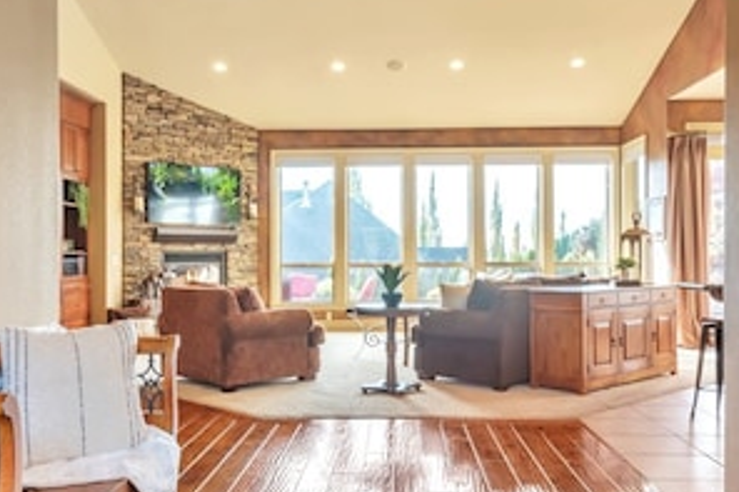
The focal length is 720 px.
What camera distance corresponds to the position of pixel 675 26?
7.10 m

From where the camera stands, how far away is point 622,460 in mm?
3865

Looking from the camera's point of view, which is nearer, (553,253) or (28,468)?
(28,468)

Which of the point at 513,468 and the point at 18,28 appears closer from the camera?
the point at 18,28

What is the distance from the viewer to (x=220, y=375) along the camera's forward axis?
5643 millimetres

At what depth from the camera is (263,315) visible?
5.76 metres

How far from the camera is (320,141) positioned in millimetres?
9701

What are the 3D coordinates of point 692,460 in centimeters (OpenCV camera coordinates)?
(169, 110, 386)

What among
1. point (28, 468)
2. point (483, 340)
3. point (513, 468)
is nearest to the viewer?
point (28, 468)

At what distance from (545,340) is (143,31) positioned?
4885 millimetres

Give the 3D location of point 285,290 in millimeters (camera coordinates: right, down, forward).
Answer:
(-1117, 567, 9876)

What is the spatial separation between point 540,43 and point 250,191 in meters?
4.20

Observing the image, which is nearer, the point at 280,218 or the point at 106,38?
the point at 106,38

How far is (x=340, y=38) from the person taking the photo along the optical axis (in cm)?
752

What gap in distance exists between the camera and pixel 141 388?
290 cm

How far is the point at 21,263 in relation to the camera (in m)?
2.63

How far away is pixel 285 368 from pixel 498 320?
5.67 ft

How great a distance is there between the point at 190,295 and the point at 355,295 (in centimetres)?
418

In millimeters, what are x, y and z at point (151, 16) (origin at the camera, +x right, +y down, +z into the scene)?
(-2127, -2257, 6942)

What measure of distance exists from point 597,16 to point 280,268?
5.21 metres

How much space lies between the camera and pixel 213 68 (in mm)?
7996

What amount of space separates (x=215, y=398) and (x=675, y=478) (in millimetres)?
3141

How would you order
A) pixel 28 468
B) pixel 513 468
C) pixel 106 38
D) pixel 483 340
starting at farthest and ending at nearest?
pixel 106 38 → pixel 483 340 → pixel 513 468 → pixel 28 468
